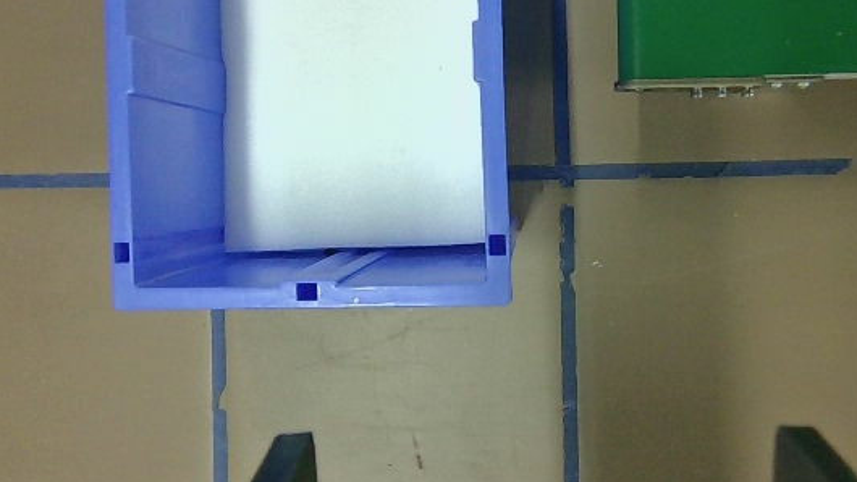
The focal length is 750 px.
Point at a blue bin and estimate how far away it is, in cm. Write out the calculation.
Position in the image: (165, 73)
Edge pixels: (109, 53), (500, 42)
Apparent size = sqrt((500 - 109)^2 + (53 - 42)^2) = 391 px
True size ≈ 19.9 cm
Distance from the camera = focal length * true size / apparent size = 750 * 19.9 / 391 = 38.2 cm
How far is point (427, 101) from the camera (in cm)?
46.7
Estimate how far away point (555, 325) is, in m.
0.502
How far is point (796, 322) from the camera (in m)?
0.489
